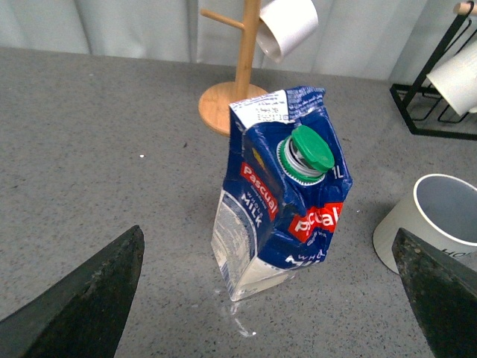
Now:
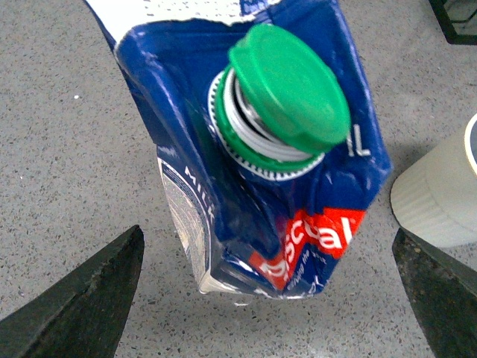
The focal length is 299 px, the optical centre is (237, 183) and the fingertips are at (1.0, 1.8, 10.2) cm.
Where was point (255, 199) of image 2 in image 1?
[295, 193]
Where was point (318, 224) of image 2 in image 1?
[322, 213]
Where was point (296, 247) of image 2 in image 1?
[311, 225]
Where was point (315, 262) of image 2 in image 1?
[320, 239]
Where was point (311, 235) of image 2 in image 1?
[318, 221]
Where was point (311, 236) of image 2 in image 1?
[318, 222]
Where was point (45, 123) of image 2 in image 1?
[119, 172]
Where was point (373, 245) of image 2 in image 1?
[361, 274]
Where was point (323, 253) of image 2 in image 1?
[324, 229]
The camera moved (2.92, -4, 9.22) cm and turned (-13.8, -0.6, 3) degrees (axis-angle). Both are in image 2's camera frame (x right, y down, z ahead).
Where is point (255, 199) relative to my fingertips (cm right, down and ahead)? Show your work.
In image 1: (295, 193)
Lens distortion: small
Without the rotation = (295, 193) rotated by (13.8, 0.6, -3) degrees = (298, 117)
Shift in y = 117 - 199 = -82 px
Pixels from centre = 117 - 183 = -66 px
Depth = (focal length · move down - pixels from centre · move ahead) / shift = (299 · (-4) - (-66) · 9.22) / (-82) = (-1196 - (-608.52)) / (-82) = -587.48 / (-82) = 7.2 cm
Right of the camera = (x - centre x) · depth / focal length = (255 - 237) · 7.2 / 299 = 0.4 cm
Down from the camera = (y - centre y) · depth / focal length = (199 - 183) · 7.2 / 299 = 0.4 cm
Offset = (right, down, depth) - fingertips = (0.4, 0.4, 7.2) - (1.0, 1.8, 10.2) = (-0.6, -1.4, -3.0) cm
Between the fingers? no
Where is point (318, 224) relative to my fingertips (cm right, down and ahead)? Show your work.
In image 1: (322, 213)
Lens distortion: small
Without the rotation = (322, 213) rotated by (13.8, 0.6, -3) degrees = (326, 136)
Shift in y = 136 - 224 = -88 px
Pixels from centre = 136 - 183 = -47 px
Depth = (focal length · move down - pixels from centre · move ahead) / shift = (299 · (-4) - (-47) · 9.22) / (-88) = (-1196 - (-433.34)) / (-88) = -762.66 / (-88) = 8.7 cm
Right of the camera = (x - centre x) · depth / focal length = (318 - 237) · 8.7 / 299 = 2.4 cm
Down from the camera = (y - centre y) · depth / focal length = (224 - 183) · 8.7 / 299 = 1.2 cm
Offset = (right, down, depth) - fingertips = (2.4, 1.2, 8.7) - (1.0, 1.8, 10.2) = (1.4, -0.6, -1.5) cm
Between the fingers? maybe
